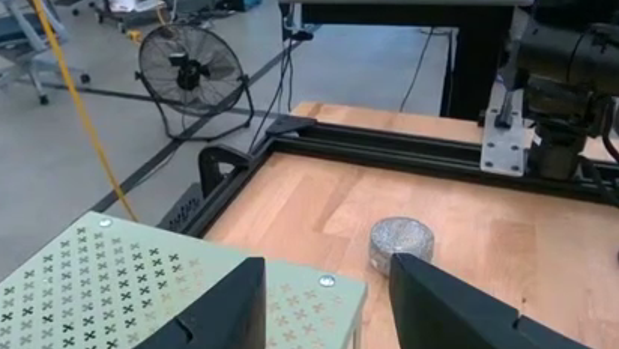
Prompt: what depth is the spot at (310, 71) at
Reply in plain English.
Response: I'd estimate 132.0 inches.

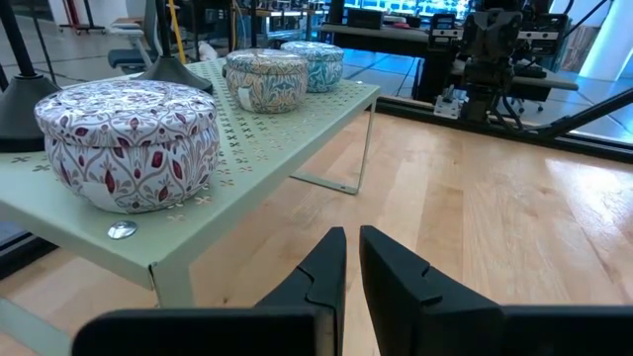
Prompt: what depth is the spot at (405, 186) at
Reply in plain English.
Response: I'd estimate 17.4 inches.

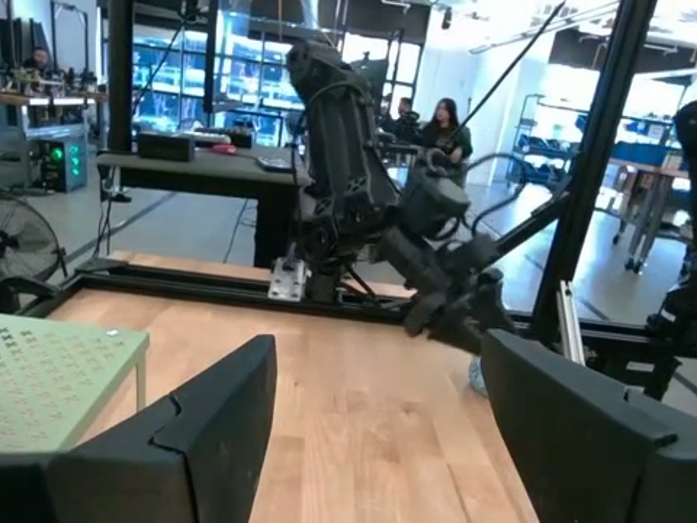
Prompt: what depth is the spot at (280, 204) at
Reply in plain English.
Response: I'd estimate 41.9 inches.

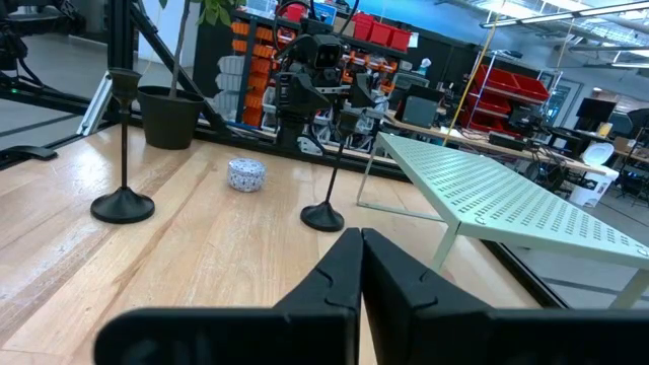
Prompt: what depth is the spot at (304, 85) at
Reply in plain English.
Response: I'd estimate 20.3 inches.

